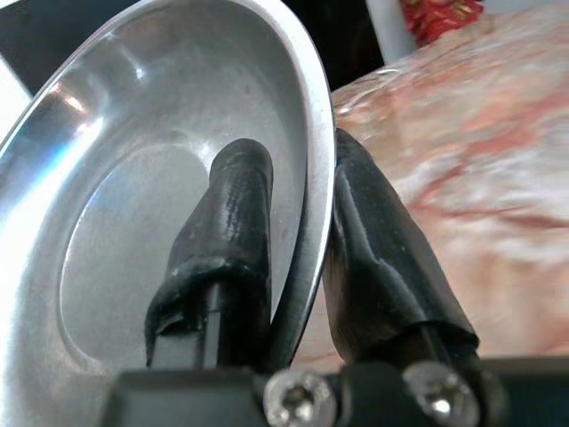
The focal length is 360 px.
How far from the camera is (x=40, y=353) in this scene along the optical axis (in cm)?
14.6

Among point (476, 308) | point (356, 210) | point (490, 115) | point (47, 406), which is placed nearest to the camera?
point (356, 210)

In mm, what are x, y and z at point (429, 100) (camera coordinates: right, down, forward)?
(188, -138, 461)

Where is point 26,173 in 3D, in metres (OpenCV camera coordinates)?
(-0.132, -0.017, 0.181)

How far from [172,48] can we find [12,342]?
143 mm

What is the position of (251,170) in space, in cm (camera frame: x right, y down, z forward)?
(-0.7, -0.8, 7.4)

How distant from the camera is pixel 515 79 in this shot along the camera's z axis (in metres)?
0.404

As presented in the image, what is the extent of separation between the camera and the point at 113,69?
0.168 m

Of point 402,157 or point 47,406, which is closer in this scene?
point 47,406

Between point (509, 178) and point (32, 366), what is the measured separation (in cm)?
31.8

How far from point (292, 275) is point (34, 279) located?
15.9cm

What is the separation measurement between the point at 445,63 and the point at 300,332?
1.953 ft

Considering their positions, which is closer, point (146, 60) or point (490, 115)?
point (146, 60)

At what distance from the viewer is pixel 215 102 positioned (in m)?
0.142

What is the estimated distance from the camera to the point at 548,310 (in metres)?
0.179

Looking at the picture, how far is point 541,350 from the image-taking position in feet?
0.537

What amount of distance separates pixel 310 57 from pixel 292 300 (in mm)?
58

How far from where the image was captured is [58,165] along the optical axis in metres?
0.184

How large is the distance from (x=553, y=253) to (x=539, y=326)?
57 mm

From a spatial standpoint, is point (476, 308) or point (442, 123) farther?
point (442, 123)

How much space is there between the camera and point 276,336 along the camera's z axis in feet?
0.215

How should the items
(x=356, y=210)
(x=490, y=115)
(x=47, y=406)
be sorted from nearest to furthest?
(x=356, y=210) < (x=47, y=406) < (x=490, y=115)

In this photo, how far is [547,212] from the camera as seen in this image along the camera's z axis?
235 mm
